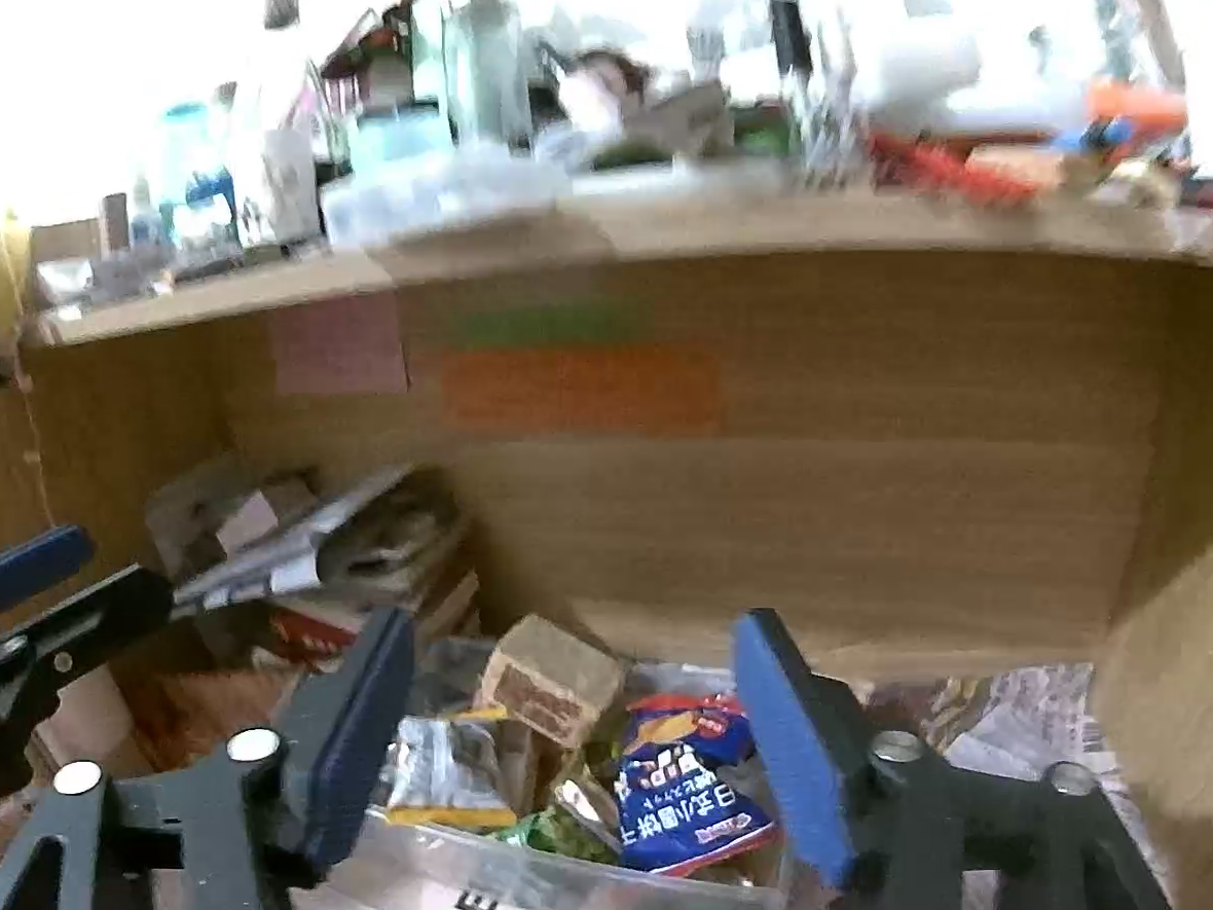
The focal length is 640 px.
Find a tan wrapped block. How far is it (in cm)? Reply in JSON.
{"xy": [554, 680], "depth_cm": 34.7}
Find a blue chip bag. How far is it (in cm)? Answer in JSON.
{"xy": [688, 798], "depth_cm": 25.1}
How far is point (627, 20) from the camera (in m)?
0.34
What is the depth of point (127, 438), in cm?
44.6
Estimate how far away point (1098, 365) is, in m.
0.29
